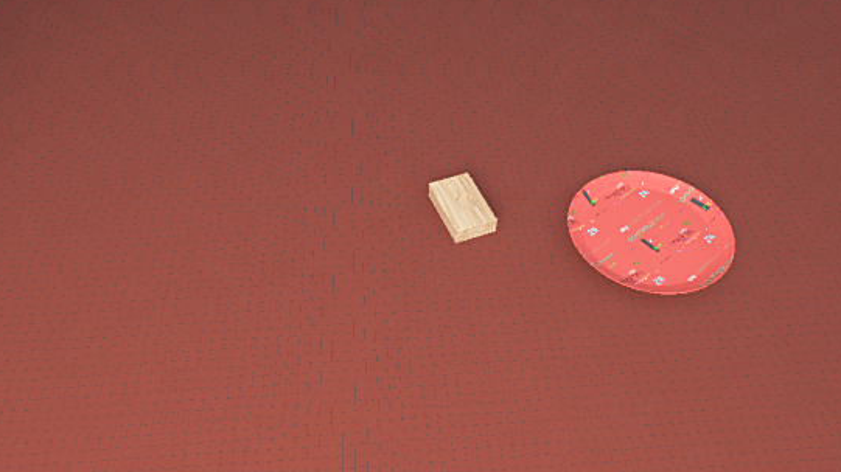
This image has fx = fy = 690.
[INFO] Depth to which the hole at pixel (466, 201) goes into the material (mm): 5
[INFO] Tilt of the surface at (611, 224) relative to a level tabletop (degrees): 0
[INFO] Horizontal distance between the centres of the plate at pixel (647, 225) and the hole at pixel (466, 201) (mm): 157
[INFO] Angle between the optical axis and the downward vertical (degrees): 41
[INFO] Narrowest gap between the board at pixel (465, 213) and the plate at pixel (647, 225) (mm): 61
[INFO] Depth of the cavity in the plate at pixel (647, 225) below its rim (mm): 8
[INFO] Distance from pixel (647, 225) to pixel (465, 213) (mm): 159
